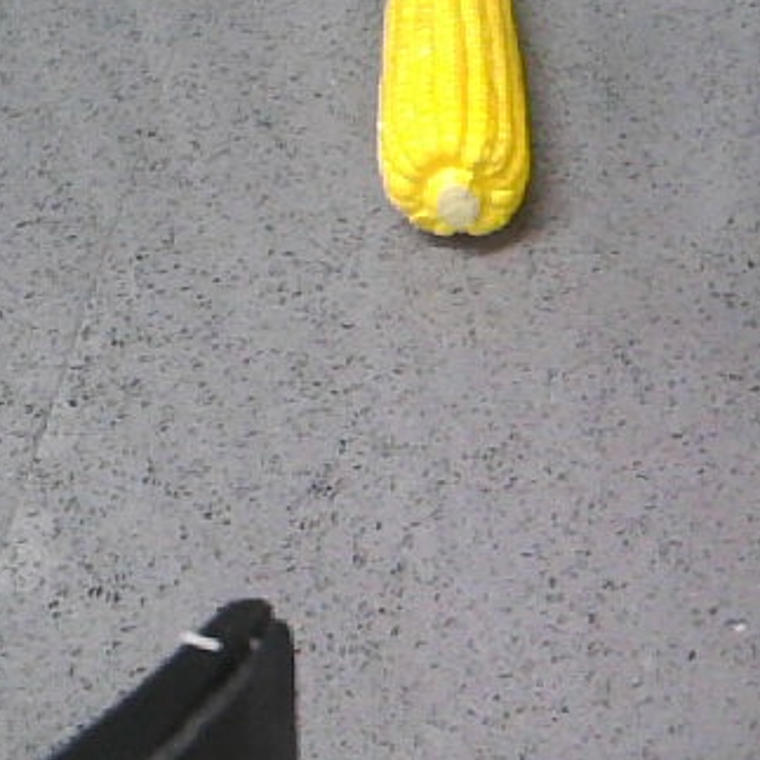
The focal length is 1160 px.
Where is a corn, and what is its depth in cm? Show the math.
Location: (455, 67)
Opposite edges: (382, 67), (525, 67)
Span in the image = 525 - 382 = 143 px
Actual span ~ 5.0 cm
Distance from the camera = focal length * actual span / span in the image = 1160 * 5.0 / 143 = 40.6 cm
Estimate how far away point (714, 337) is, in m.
0.37
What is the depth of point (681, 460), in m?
0.34
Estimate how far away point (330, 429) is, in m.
0.34
